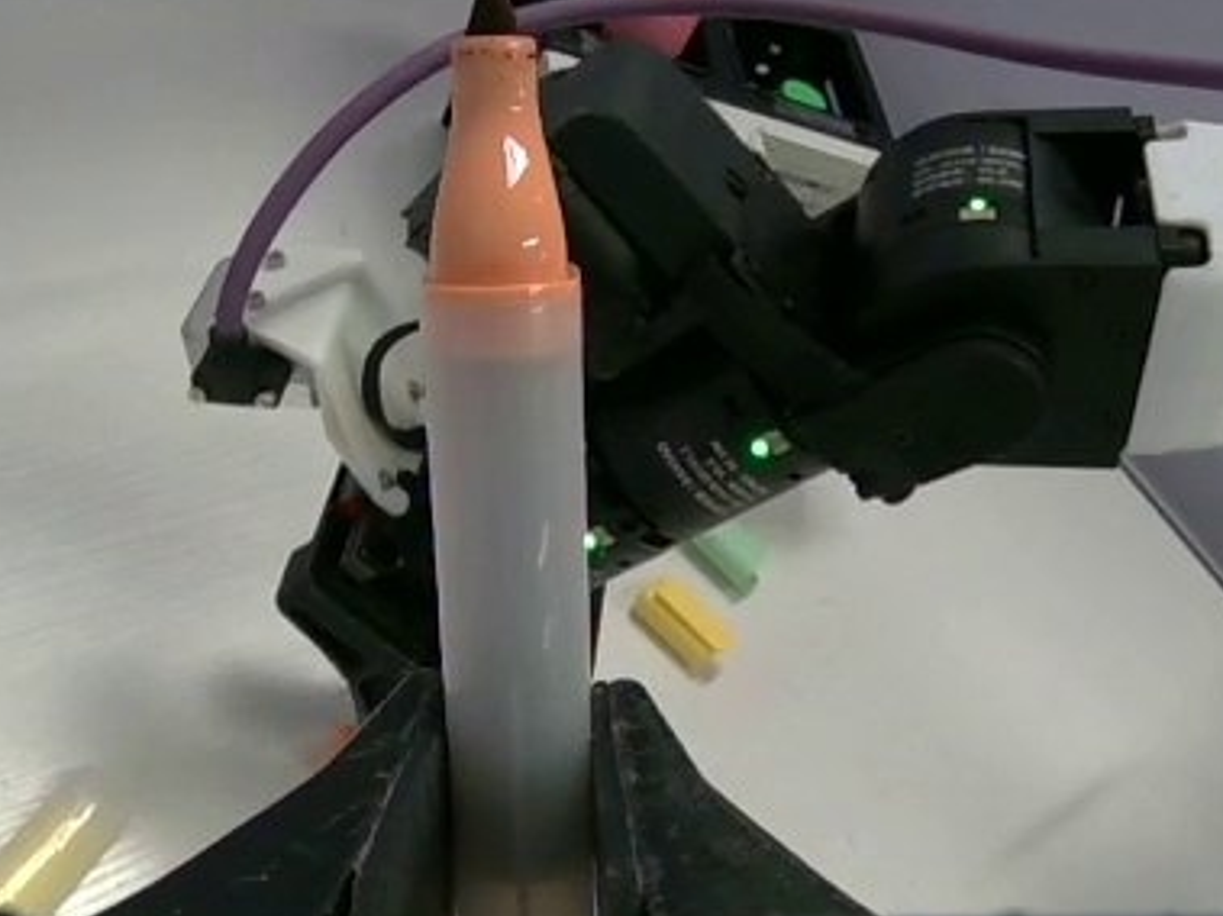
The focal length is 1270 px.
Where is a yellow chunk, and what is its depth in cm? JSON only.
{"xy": [672, 611], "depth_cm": 54.8}
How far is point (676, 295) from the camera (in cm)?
29.0
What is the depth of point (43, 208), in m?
0.543
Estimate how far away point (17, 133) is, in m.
0.559
